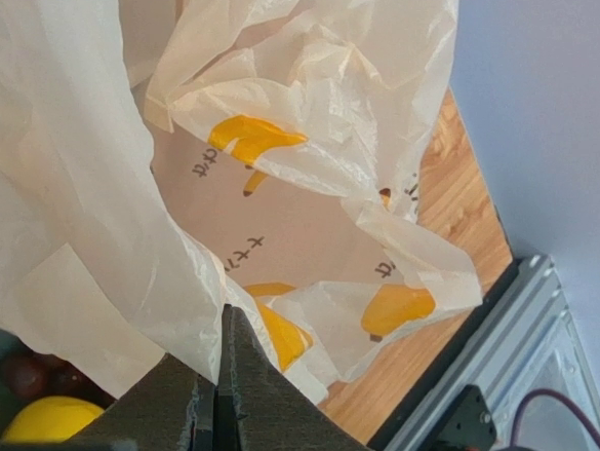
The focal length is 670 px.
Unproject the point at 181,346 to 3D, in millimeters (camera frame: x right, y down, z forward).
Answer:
(-20, 20, 108)

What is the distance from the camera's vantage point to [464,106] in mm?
758

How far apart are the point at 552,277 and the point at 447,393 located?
24.0cm

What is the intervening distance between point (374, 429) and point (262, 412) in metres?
0.520

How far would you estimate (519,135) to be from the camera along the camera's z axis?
74.2 cm

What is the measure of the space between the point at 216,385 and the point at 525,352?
715mm

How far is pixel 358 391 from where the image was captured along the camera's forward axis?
569 millimetres

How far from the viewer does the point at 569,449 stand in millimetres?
811

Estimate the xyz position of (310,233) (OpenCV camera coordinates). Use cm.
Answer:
(0.2, 0.2, 18.2)

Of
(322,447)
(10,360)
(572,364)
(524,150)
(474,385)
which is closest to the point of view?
(322,447)

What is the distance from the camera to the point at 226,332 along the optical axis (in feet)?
0.396

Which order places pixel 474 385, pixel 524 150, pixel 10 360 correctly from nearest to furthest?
pixel 10 360
pixel 474 385
pixel 524 150

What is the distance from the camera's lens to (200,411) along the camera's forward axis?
0.090 meters

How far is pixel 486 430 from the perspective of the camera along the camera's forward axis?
26.75 inches

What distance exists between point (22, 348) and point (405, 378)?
1.214 ft

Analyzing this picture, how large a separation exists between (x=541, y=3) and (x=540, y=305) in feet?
1.082

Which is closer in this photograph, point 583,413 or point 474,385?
point 474,385

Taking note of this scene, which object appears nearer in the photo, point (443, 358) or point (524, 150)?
point (443, 358)

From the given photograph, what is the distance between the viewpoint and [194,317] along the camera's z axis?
0.348ft

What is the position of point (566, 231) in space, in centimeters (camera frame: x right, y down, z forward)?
(29.2, 0.7, 77.7)

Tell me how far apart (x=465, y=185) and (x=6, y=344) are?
1.620 ft

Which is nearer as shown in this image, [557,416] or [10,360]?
[10,360]

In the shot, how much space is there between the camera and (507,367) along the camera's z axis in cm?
73.2
